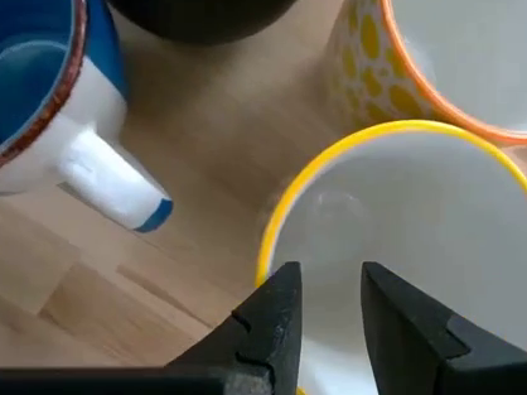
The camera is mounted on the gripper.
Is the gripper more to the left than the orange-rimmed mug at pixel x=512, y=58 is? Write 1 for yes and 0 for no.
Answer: 1
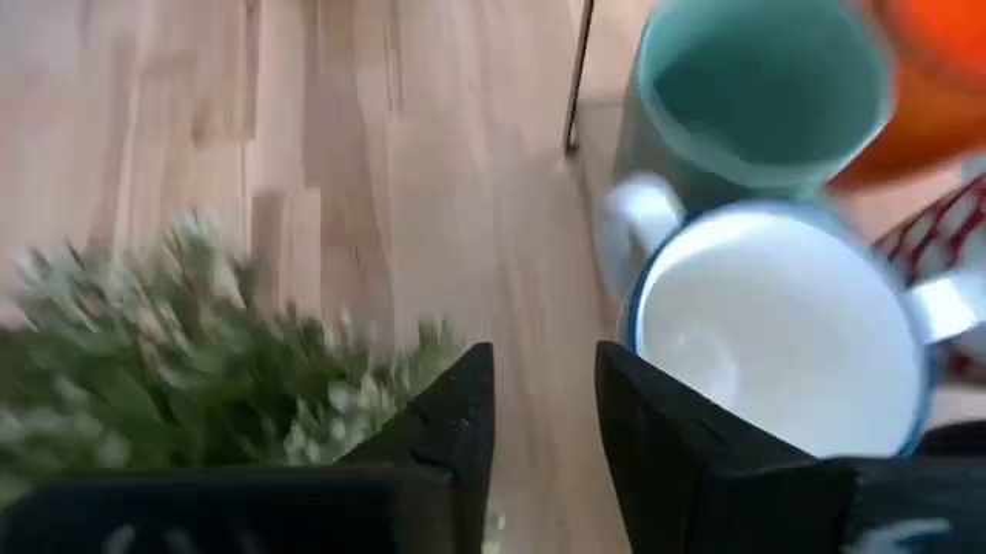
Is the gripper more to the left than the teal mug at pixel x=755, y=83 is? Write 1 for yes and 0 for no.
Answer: 1
